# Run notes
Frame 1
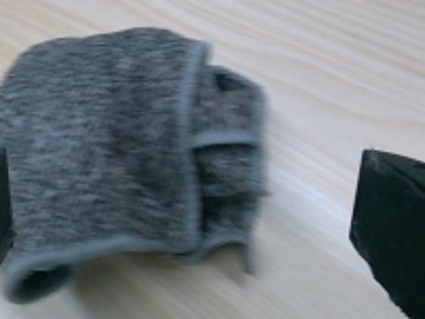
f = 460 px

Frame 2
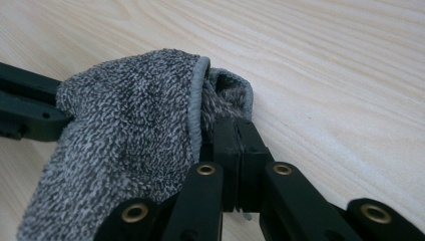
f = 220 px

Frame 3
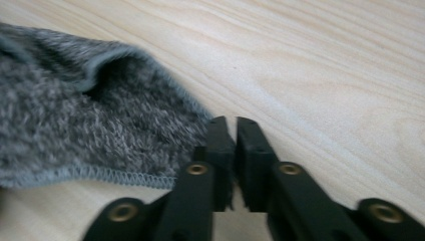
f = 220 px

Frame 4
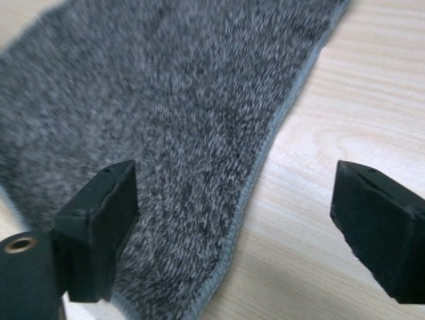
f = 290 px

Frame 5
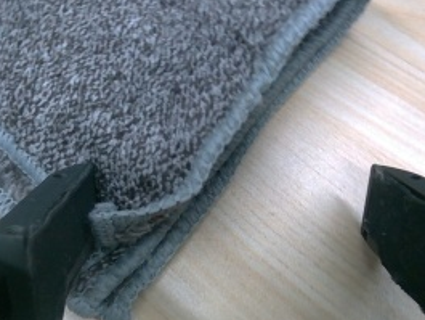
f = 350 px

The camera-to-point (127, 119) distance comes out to 88 millimetres.
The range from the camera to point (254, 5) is 91 millimetres.
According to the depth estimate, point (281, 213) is 107 millimetres from the camera.
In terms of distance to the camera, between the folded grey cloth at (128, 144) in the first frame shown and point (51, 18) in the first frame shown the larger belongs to point (51, 18) in the first frame shown.
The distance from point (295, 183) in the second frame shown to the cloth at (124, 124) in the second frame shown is 78 millimetres.
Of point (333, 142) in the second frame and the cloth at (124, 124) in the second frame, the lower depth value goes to the cloth at (124, 124) in the second frame.
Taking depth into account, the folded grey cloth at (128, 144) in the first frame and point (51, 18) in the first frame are 149 millimetres apart.
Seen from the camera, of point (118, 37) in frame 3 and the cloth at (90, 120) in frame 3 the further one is point (118, 37) in frame 3.
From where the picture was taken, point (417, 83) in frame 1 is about 230 millimetres away.
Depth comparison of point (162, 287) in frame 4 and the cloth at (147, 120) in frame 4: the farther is the cloth at (147, 120) in frame 4.
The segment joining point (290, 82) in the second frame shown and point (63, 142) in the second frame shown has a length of 139 millimetres.
